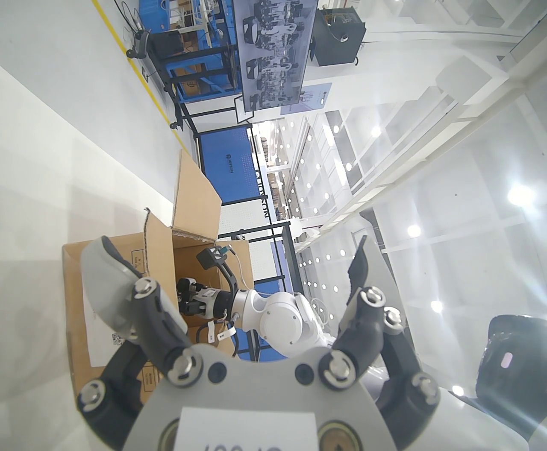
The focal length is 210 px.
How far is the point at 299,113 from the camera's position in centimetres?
384.0

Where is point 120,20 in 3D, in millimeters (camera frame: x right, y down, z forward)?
(-1289, -1911, 1677)

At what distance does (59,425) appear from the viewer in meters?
0.207

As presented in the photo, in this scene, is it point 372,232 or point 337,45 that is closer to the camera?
point 337,45

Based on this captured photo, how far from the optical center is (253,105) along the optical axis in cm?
275.7

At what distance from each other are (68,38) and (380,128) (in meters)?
5.339

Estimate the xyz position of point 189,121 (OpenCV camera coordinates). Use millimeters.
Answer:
(-1195, -1796, 3350)

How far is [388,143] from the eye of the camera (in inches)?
174.71

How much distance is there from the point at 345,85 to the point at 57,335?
4.291m

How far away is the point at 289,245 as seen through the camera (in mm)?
1246

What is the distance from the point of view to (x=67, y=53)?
3.478ft

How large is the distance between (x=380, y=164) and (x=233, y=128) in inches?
133.99

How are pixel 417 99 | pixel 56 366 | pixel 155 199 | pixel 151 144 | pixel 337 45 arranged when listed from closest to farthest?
pixel 56 366
pixel 155 199
pixel 151 144
pixel 337 45
pixel 417 99

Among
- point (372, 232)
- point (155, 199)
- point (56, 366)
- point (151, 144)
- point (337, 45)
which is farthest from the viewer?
point (372, 232)

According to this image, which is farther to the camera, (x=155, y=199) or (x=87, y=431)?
(x=155, y=199)

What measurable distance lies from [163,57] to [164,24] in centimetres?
31.9

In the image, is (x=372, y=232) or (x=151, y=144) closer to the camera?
(x=151, y=144)

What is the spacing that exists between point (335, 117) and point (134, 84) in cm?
459.2

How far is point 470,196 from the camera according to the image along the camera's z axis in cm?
371.3

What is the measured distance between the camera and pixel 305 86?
3197 mm

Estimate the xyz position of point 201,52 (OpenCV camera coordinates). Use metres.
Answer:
(-0.672, -1.967, 2.184)

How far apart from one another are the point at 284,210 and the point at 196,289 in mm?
5434

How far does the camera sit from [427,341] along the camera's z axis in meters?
4.088
